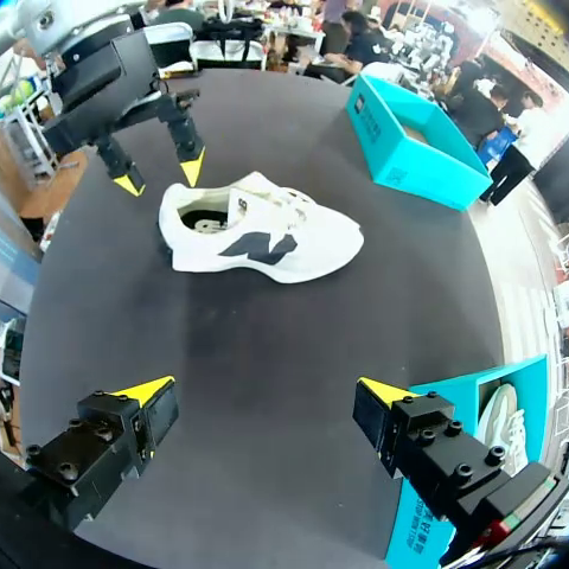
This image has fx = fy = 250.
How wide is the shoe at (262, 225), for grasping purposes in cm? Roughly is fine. 12 cm
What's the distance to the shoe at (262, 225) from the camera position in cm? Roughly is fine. 28 cm
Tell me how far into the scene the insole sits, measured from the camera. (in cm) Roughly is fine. 33 cm
